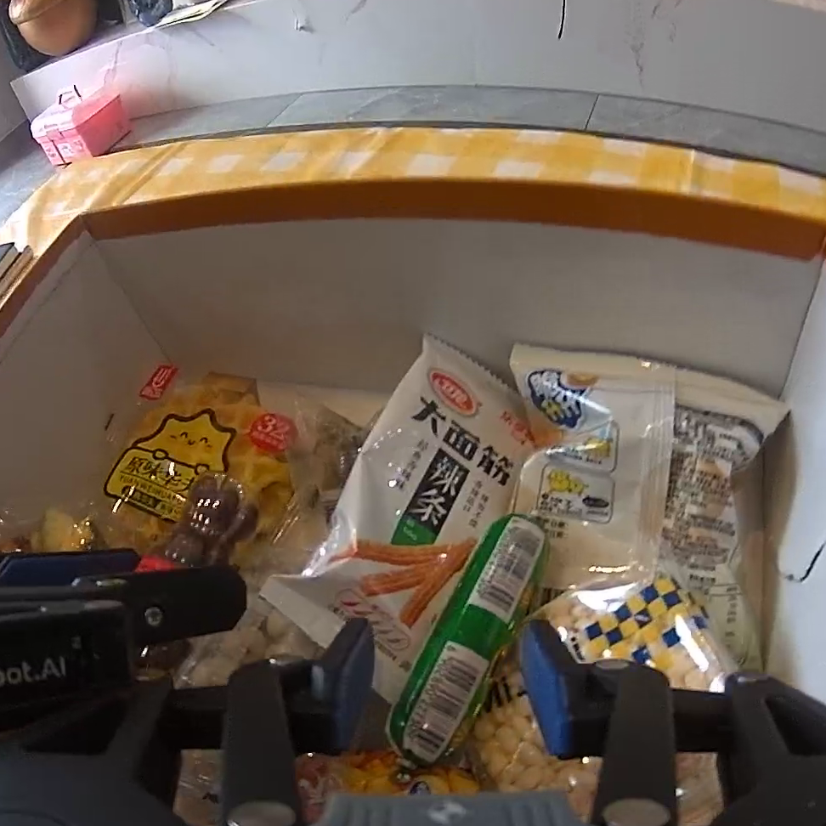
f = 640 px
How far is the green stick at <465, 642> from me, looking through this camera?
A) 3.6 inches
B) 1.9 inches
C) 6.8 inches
C)
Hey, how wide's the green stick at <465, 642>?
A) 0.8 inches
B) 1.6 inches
A)
